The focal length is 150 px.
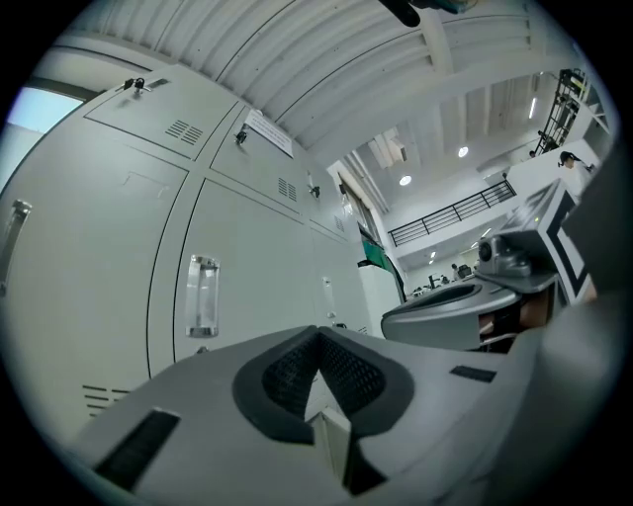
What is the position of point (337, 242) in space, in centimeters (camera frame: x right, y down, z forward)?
(8.6, -2.8, 54.2)

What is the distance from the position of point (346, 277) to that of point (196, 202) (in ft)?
1.502

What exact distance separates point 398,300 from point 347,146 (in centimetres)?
153.6

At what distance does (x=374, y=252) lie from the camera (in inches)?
51.37

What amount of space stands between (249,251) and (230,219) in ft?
0.211

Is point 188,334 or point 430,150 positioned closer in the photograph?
point 188,334

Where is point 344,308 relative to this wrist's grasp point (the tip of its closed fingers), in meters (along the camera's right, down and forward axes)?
(0.081, 0.119, 0.308)

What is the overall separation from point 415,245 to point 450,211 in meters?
2.021

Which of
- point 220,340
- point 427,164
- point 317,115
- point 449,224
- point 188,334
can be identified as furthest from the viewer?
point 449,224

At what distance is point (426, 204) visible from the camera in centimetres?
514.9

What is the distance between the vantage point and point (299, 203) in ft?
1.413

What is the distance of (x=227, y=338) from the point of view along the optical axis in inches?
6.58

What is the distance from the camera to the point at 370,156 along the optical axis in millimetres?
4182

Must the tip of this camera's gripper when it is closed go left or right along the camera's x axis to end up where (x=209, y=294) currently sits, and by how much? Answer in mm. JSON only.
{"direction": "left", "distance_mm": 148}

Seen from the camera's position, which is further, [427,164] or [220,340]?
[427,164]

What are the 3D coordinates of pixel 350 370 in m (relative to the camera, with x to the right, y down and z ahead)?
(0.018, 0.061, 0.063)

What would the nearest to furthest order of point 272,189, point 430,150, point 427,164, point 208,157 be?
point 208,157
point 272,189
point 430,150
point 427,164

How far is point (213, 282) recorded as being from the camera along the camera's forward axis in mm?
181

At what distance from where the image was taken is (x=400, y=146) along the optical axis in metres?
3.578

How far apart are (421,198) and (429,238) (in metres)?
1.723

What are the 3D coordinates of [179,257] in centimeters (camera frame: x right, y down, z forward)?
(-17.4, 0.9, 15.5)

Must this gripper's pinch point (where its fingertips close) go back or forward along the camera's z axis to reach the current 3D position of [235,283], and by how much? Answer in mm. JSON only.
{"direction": "forward", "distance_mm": 98}

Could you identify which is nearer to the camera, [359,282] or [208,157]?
[208,157]

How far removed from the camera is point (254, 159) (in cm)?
33.9

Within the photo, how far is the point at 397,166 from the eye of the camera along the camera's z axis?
172.56 inches

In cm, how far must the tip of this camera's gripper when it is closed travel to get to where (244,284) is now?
15.9

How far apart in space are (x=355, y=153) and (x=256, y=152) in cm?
459.9
